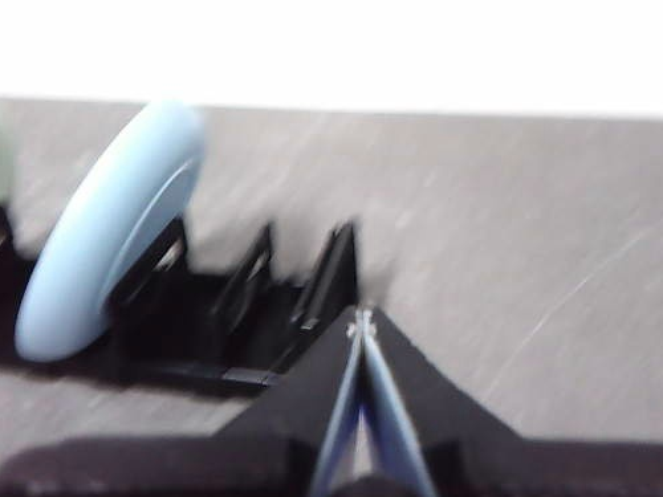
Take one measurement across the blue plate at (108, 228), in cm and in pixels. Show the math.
Real size ≈ 18.3 cm
Edges: (30, 359), (195, 111)
Apparent size = sqrt((195 - 30)^2 + (359 - 111)^2) = 298 px
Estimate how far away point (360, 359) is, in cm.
11.1
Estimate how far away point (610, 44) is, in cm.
73.0
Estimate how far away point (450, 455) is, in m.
0.063
